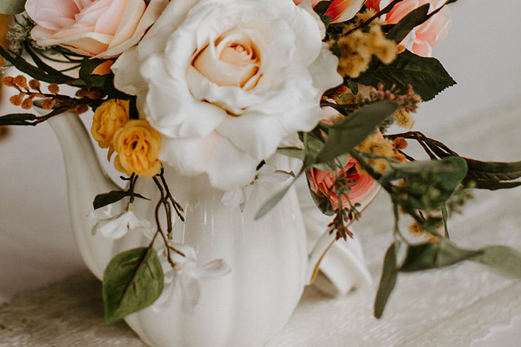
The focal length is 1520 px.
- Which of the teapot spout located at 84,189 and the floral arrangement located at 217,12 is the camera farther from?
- The teapot spout is further.
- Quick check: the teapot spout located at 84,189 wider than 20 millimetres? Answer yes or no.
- Yes.
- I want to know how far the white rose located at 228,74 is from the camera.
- Estimated at 82.5 centimetres.
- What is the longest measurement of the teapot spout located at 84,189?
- It's about 10.7 centimetres long.
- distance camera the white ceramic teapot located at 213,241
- Estimated at 92.4 centimetres.
